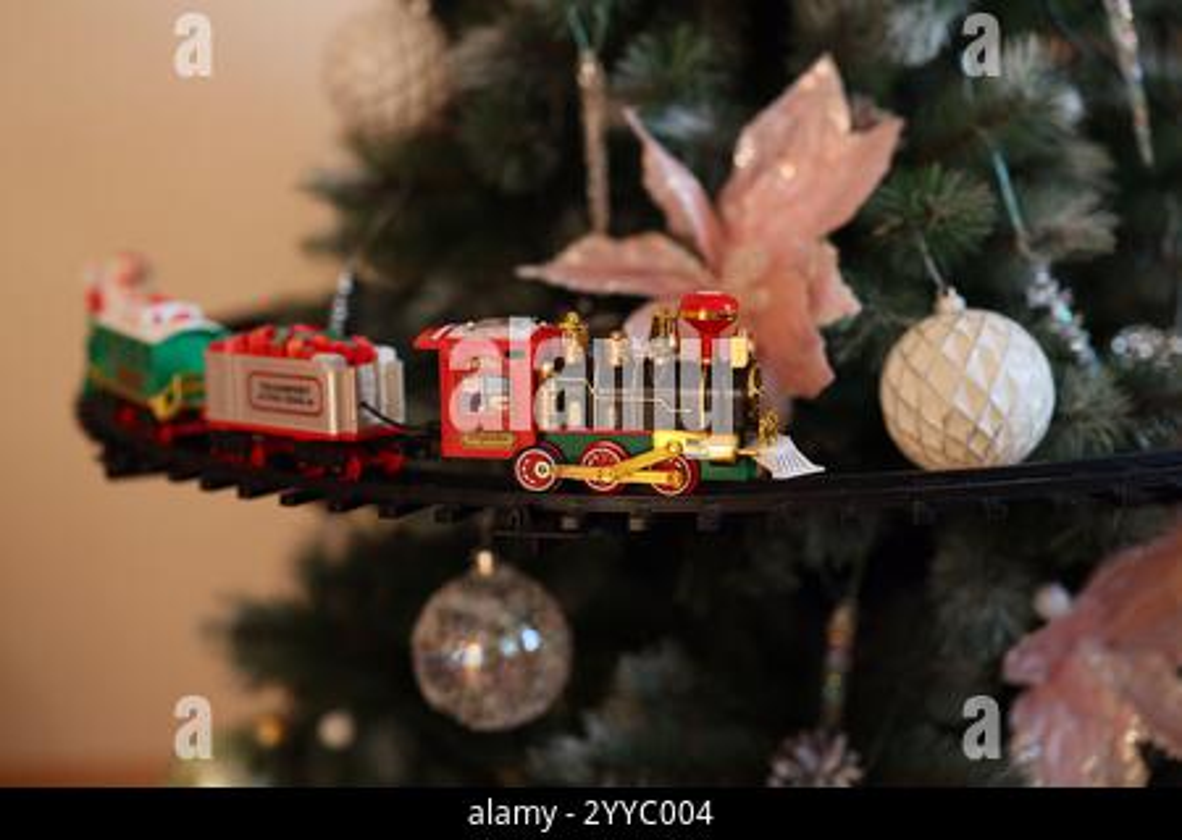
The toy train less wide than 8.2 cm? Yes or no?
Yes

need width of the white textured ornament ball at (967,389)
8.2 cm

Which has more distance from the camera: the white textured ornament ball at (967,389) or the green train car at (151,355)?
The green train car

To grasp the white and red freight car at (306,400), what opening width is needed?
6.6 cm

